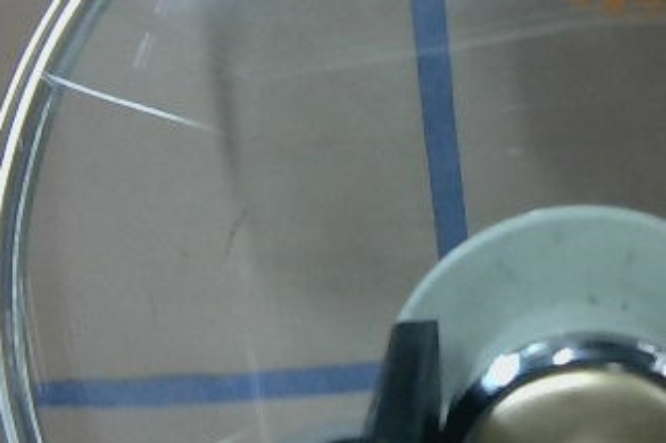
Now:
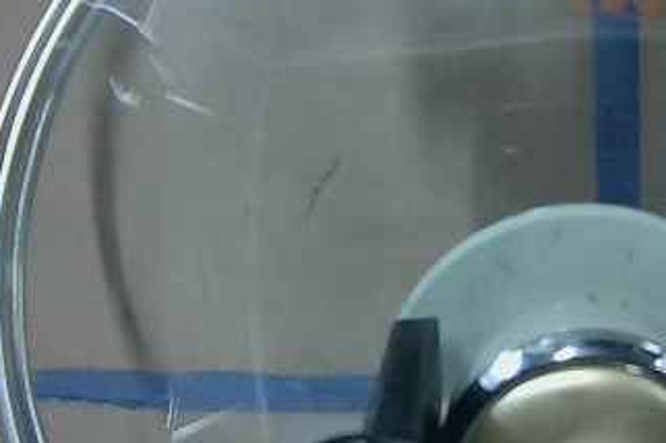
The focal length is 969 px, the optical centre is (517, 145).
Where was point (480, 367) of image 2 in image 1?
moved
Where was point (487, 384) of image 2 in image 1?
moved
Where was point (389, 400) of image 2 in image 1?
on the gripper
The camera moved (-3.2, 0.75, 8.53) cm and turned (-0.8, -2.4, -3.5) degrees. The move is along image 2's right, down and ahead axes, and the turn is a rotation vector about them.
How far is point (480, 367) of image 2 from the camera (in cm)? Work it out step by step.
In image 1: it moved, so can't triangulate
Depth ≈ 14.0 cm
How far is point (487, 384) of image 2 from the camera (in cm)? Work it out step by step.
In image 1: it moved, so can't triangulate
Depth ≈ 13.4 cm
